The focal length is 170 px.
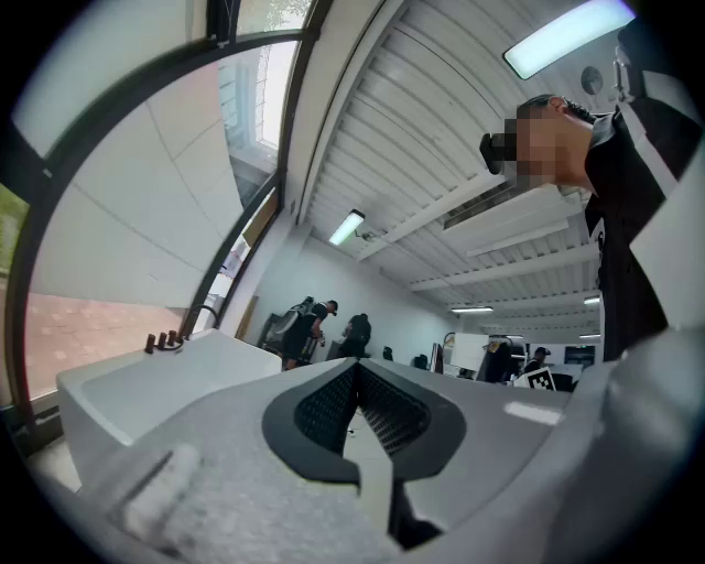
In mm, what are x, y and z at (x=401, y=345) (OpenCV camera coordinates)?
(1205, 1772, 4043)

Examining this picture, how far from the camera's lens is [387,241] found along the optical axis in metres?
3.045

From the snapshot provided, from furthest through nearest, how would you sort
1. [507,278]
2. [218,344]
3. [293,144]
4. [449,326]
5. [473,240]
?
1. [449,326]
2. [507,278]
3. [473,240]
4. [293,144]
5. [218,344]

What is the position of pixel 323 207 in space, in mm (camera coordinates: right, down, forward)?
(-570, -1254, 2841)

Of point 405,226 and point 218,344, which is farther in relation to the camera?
point 405,226

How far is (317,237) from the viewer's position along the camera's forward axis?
11.915 feet

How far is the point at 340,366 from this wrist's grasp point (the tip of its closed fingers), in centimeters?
2.4

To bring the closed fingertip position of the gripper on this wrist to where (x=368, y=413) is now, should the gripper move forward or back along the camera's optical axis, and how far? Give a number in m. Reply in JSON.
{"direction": "back", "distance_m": 0.020}

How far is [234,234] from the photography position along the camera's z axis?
152.5cm

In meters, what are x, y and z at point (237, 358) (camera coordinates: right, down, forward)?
(-0.975, 0.678, 1.131)

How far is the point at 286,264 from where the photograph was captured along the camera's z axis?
2990 millimetres

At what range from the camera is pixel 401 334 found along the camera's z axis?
13.432ft

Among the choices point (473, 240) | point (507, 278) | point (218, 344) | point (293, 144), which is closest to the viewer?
point (218, 344)

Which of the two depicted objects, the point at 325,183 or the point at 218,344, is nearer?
the point at 218,344

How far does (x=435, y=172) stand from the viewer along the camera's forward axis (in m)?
1.596

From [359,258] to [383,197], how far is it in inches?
68.61

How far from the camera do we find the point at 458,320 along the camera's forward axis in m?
5.125

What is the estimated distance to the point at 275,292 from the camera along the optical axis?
9.283 ft

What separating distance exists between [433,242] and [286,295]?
2.887 meters

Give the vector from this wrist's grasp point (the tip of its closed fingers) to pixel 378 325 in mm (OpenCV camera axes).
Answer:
(552, 1107, 3752)

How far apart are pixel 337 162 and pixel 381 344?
3.744 m

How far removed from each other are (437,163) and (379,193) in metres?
0.883

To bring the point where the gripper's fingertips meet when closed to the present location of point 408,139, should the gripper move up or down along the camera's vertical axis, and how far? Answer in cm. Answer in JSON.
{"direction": "up", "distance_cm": 146.1}

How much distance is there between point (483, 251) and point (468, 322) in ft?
11.287

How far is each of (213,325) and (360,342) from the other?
2.246 meters

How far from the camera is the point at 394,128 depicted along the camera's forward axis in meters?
1.300

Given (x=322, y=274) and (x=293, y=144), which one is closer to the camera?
(x=293, y=144)
